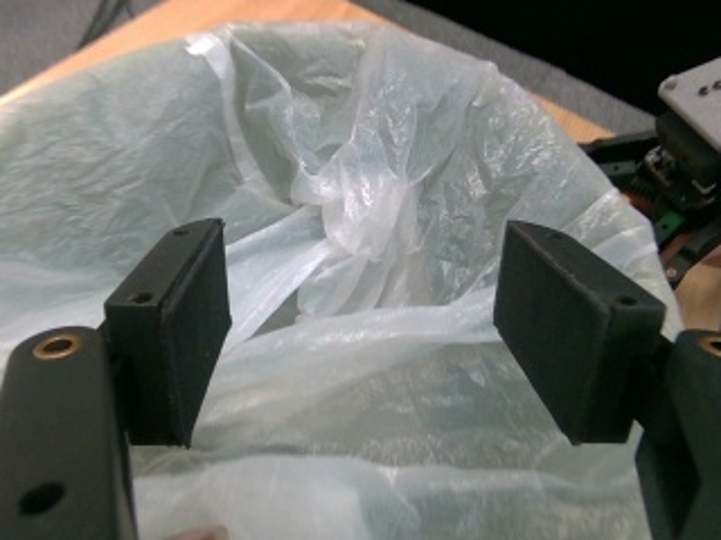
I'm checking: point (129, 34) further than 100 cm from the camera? No.
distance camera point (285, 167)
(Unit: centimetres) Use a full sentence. The camera sees point (285, 167) at a depth of 19 cm.
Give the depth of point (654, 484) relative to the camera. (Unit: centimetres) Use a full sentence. Point (654, 484) appears at a camera distance of 7 cm.
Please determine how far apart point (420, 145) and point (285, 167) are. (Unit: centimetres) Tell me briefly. Straight-line distance, point (420, 145) to point (285, 167): 5 cm.
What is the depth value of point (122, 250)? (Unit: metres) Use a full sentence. Measured from the camera, point (122, 250) is 0.16 m away.
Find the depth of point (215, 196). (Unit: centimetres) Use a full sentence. From the viewpoint of this photo, point (215, 196) is 19 cm away.
